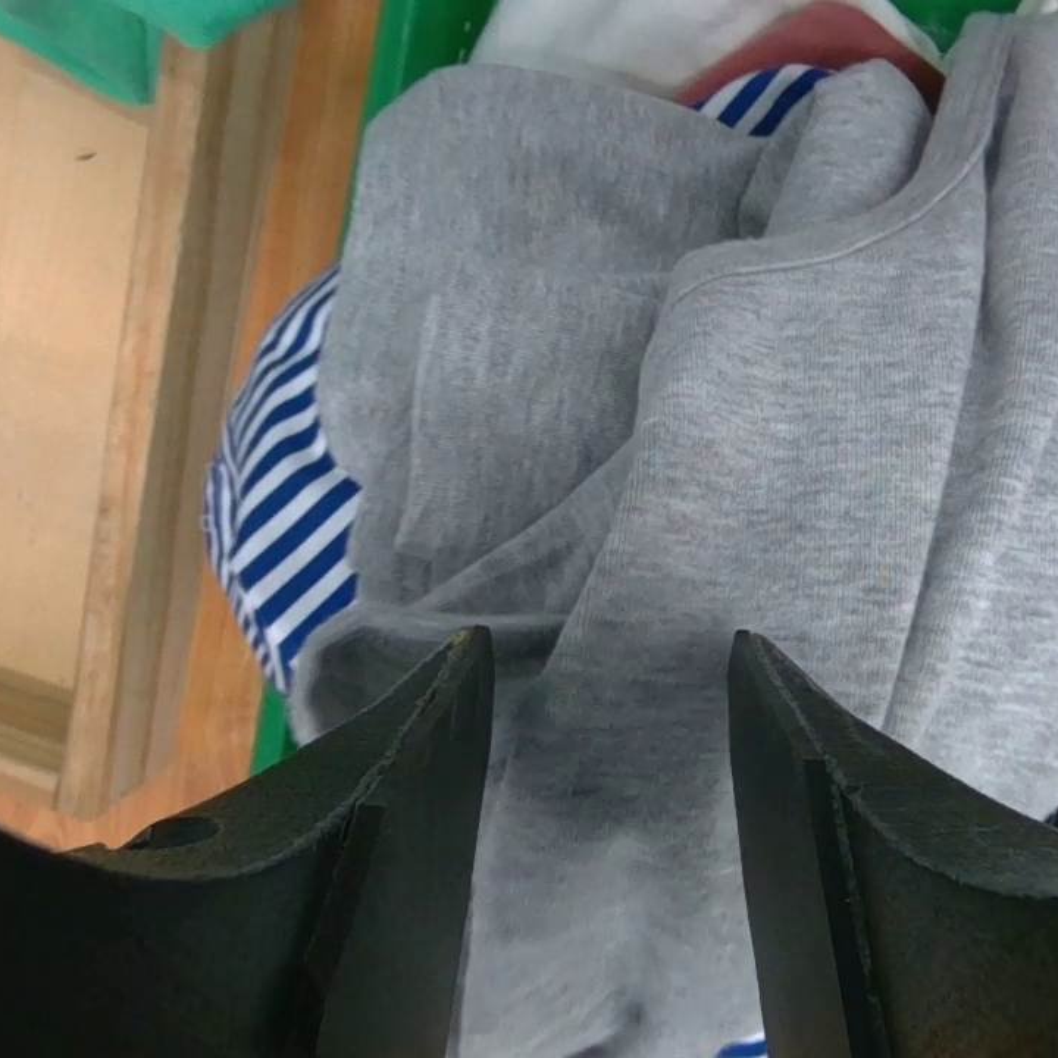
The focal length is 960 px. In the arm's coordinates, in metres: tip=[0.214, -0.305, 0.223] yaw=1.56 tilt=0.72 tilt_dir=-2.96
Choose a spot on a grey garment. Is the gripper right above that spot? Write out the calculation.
Grey garment: at (767, 440)
Where the gripper would land: (614, 653)
Offset right in the picture ~ 0.023 m
Offset up in the picture ~ 0.033 m
Picture right, in the arm's axes = (cos(yaw), sin(yaw)) = (cos(1.56), sin(1.56)) = (0.011, 1.000)
Picture up, in the arm's axes = (-sin(yaw), cos(yaw)) = (-1.000, 0.011)
Move = offset right * picture right + offset up * picture up = 0.023 * (0.011, 1.000) + 0.033 * (-1.000, 0.011) = (-0.033, 0.023) m
Goal = tip + move = (0.214, -0.305) + (-0.033, 0.023) = (0.181, -0.282) m
Length of the move = sqrt((-0.033)**2 + 0.023**2) = 0.040 m
Lined up (within 0.02 m)? 0.040 >= 0.02, so no
